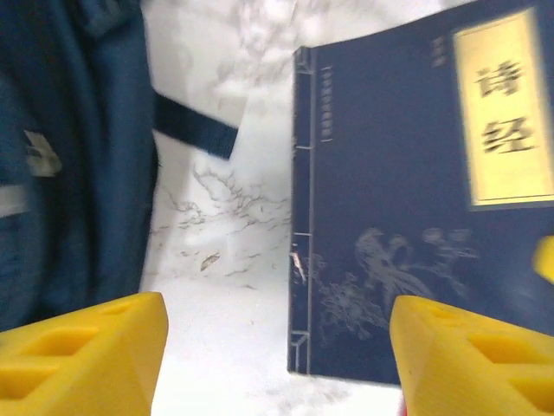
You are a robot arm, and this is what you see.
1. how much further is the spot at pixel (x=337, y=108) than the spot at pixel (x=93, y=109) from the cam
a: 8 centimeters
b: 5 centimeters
b
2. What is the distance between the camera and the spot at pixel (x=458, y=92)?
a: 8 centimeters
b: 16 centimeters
b
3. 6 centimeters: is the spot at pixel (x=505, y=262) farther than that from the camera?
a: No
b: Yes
b
